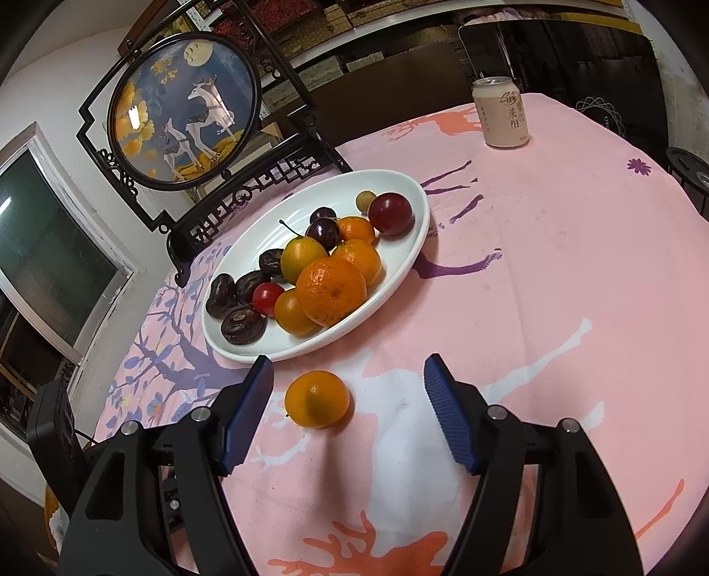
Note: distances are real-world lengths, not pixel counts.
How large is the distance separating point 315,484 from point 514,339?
0.492ft

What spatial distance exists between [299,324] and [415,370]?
87 mm

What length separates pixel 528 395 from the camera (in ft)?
0.378

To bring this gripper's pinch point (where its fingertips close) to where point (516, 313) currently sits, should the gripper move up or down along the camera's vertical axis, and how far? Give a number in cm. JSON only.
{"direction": "up", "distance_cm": 2.1}

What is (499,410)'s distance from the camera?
73 millimetres

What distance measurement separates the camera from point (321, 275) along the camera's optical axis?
167 mm

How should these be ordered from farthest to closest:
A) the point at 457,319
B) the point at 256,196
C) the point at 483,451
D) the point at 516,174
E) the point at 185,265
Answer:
the point at 256,196
the point at 185,265
the point at 516,174
the point at 457,319
the point at 483,451

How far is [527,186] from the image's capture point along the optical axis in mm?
211

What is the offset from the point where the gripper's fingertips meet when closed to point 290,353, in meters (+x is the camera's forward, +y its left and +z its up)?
(0.041, 0.040, -0.005)

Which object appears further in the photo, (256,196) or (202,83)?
(256,196)

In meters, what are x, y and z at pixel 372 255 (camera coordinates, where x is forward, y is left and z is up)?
(0.200, -0.016, 0.025)

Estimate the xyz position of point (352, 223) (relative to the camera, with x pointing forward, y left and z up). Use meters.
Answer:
(0.235, -0.002, 0.058)

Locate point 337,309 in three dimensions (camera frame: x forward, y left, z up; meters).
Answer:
(0.167, 0.008, -0.012)

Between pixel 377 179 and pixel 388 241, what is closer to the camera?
pixel 388 241

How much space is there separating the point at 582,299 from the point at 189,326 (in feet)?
1.416

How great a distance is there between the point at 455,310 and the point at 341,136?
3.594ft

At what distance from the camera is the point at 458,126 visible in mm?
369

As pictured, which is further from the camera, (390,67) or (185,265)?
(390,67)

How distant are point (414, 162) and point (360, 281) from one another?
252 millimetres

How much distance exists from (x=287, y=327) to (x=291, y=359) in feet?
0.108

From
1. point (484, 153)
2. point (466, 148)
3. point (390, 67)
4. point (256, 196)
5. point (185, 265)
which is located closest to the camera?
point (484, 153)

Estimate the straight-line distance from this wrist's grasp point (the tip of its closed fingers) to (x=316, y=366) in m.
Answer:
0.077

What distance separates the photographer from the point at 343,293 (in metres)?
0.166

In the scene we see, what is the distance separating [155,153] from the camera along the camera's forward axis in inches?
14.05

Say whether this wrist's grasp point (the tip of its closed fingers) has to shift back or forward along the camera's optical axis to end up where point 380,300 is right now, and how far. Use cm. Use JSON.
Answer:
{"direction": "forward", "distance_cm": 3.9}

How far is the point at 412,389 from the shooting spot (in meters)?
0.153

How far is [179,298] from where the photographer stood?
1.434ft
